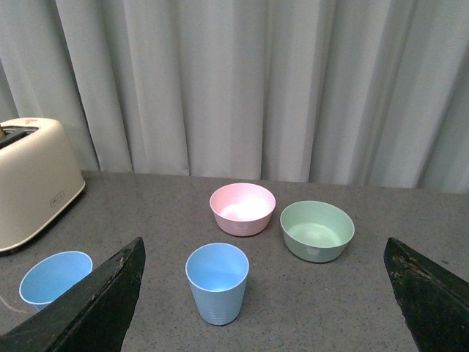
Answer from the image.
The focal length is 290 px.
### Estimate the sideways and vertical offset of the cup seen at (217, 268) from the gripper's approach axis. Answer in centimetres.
left by 3.3 cm / down by 23.6 cm

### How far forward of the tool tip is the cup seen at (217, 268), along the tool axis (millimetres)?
210 mm

